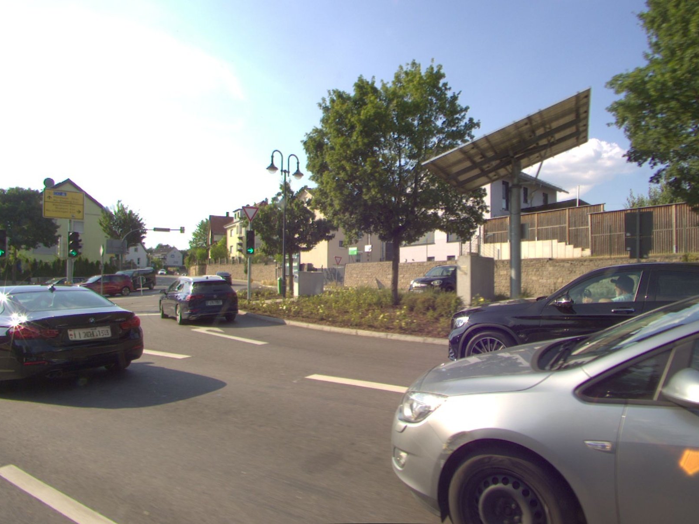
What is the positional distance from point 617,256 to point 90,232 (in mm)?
61218

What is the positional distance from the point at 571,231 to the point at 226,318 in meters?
21.4

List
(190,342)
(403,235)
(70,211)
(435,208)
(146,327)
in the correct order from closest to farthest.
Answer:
(146,327) < (190,342) < (403,235) < (435,208) < (70,211)

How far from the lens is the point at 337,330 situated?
1114 cm

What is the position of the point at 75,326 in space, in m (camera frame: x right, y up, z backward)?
(-3.50, -0.80, -5.74)

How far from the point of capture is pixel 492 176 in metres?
13.0

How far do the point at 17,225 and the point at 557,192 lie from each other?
48971mm

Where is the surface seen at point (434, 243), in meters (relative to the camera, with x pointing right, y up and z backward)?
(7.46, 1.54, -37.32)

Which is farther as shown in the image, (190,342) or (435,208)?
(435,208)

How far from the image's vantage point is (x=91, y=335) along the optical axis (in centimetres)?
592

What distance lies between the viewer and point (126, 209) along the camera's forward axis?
52.4 m

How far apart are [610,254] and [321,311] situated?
18.1 meters

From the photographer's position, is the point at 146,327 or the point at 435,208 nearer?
the point at 146,327

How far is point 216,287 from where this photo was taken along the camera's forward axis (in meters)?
13.4

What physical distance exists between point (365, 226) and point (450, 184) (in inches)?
124

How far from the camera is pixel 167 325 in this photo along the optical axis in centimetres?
1365

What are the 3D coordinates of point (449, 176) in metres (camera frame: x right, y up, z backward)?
(2.81, 2.29, -11.83)

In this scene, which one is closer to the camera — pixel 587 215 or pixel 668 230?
pixel 668 230

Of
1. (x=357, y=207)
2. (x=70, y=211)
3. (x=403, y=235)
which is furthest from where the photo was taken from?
(x=70, y=211)

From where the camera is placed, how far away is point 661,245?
21483 mm

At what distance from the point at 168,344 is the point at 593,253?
23305 mm

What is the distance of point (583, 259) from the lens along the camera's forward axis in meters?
22.9

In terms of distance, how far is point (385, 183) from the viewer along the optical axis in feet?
40.9
